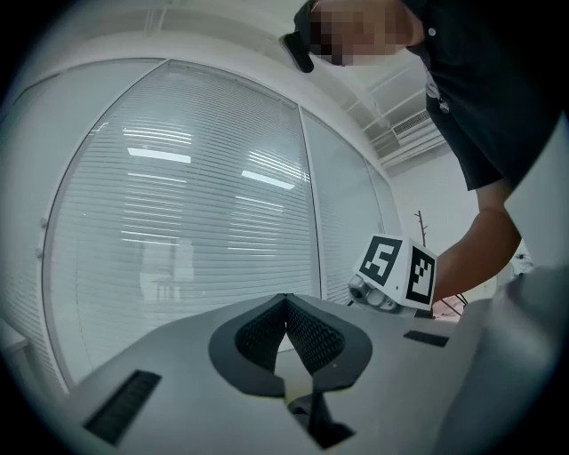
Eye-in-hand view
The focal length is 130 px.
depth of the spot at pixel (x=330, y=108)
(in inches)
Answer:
It's 53.3 in away.
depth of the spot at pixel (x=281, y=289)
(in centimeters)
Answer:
48.5 cm or so.
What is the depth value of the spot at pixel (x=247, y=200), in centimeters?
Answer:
49.5 cm.
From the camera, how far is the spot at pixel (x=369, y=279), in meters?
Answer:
0.142 m from the camera.
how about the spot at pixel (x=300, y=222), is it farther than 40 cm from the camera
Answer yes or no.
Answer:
Yes.
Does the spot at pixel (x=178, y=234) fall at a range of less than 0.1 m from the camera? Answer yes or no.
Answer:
No.
